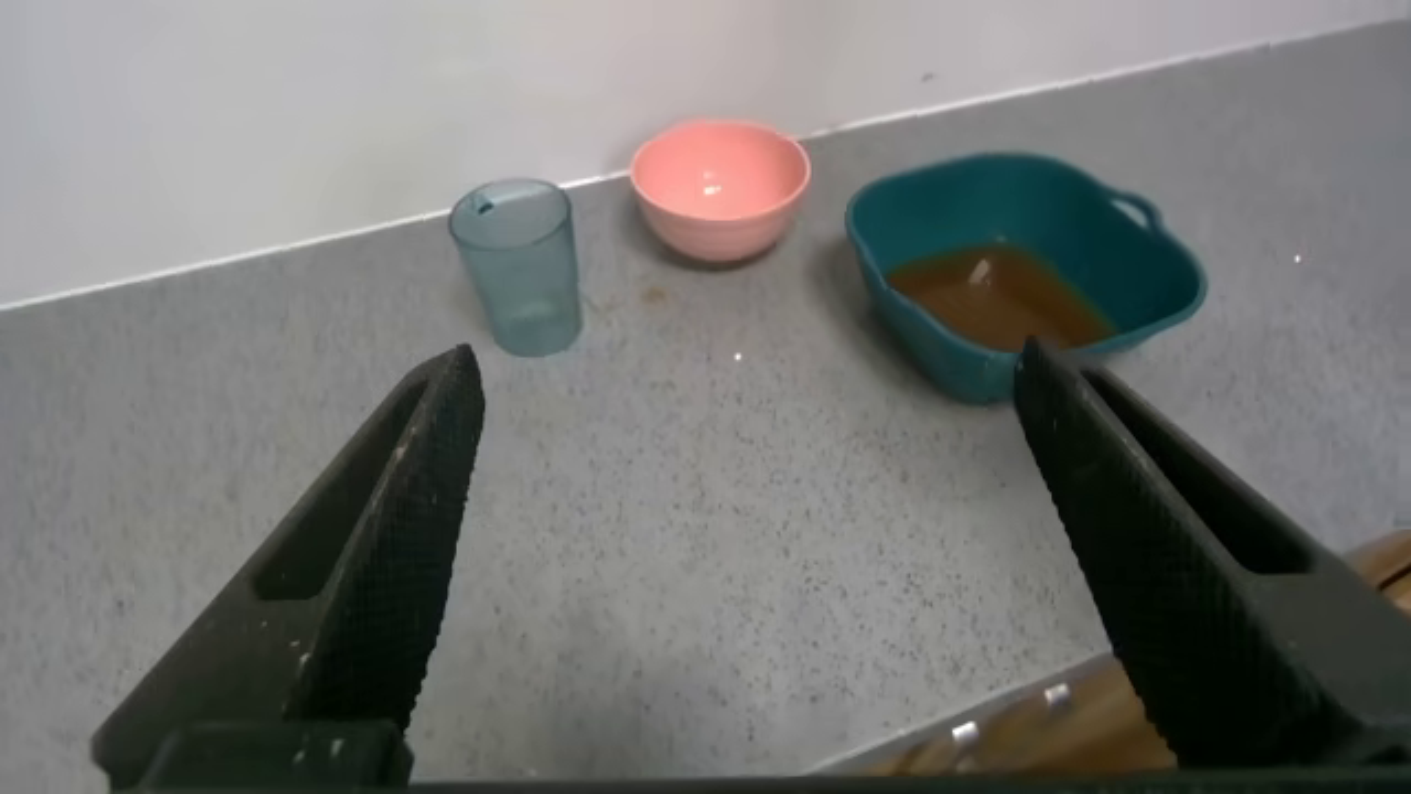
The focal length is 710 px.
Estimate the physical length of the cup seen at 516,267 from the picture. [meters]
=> 0.13 meters
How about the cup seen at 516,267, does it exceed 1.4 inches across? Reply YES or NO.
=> YES
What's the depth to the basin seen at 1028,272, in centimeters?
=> 58 centimeters
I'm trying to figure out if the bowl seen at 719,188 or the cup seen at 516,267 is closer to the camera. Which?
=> the cup
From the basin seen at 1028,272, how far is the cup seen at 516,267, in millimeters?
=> 405 millimeters
